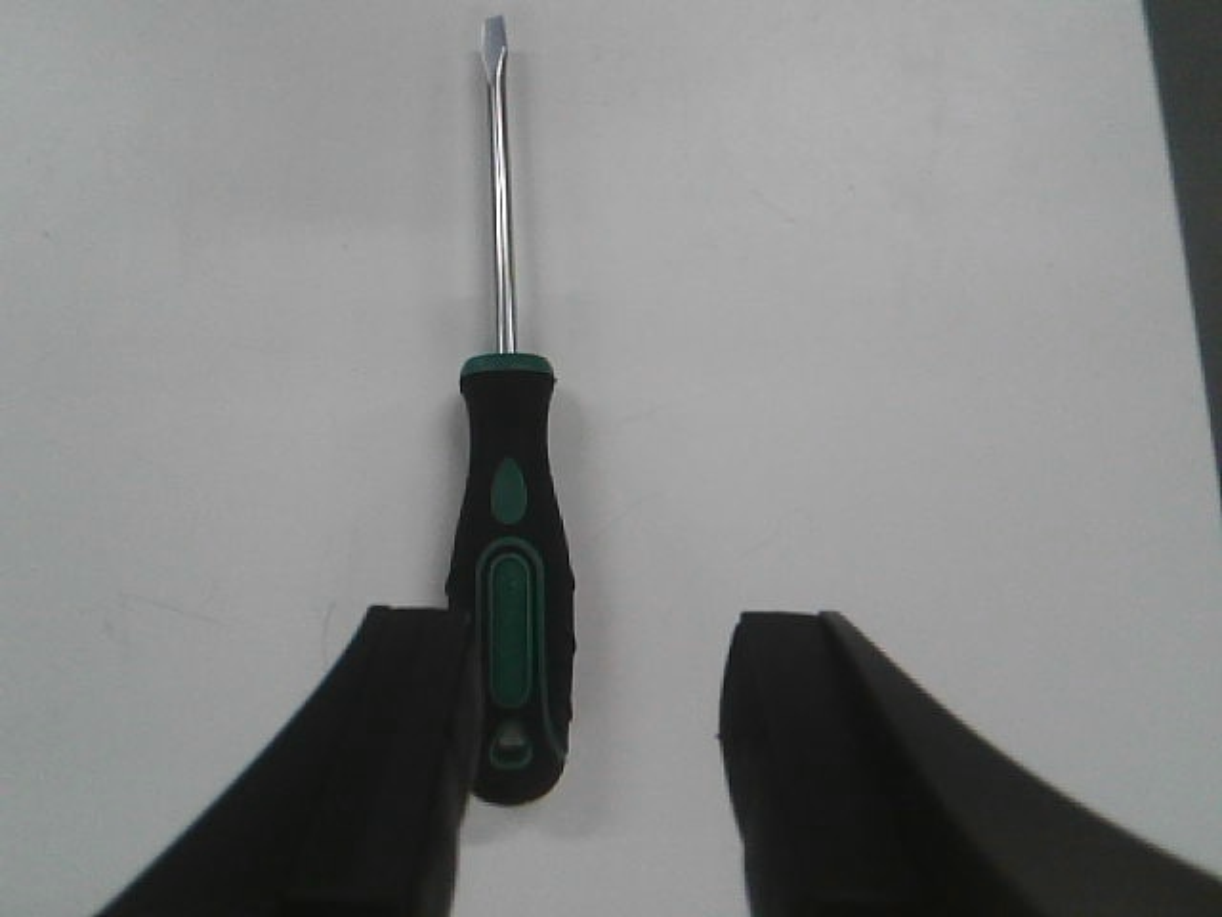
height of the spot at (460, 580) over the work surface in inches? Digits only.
1.2
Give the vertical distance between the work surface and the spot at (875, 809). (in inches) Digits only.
6.8
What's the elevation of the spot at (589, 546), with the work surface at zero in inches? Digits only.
0.0
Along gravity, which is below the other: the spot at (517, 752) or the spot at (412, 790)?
spot at (517, 752)
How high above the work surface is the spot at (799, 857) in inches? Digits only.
7.1
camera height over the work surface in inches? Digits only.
10.2
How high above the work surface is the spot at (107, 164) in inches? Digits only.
0.0
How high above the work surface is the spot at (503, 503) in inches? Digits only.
1.3
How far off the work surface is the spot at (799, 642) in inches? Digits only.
5.9
